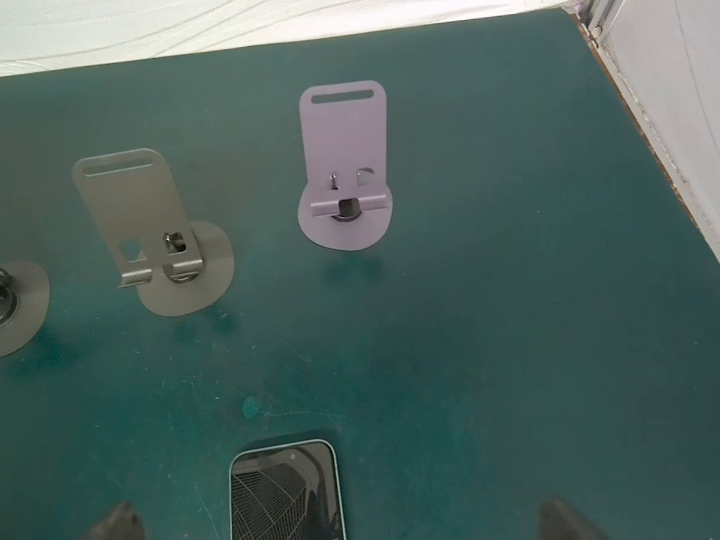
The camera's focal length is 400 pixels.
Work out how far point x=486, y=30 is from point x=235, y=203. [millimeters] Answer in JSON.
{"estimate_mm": 340}
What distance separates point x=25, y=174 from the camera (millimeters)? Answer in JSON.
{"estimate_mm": 380}
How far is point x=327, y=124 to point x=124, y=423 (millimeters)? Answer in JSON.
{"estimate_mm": 245}
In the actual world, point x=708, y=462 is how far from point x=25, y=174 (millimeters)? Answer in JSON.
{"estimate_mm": 601}
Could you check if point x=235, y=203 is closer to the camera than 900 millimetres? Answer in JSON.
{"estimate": true}
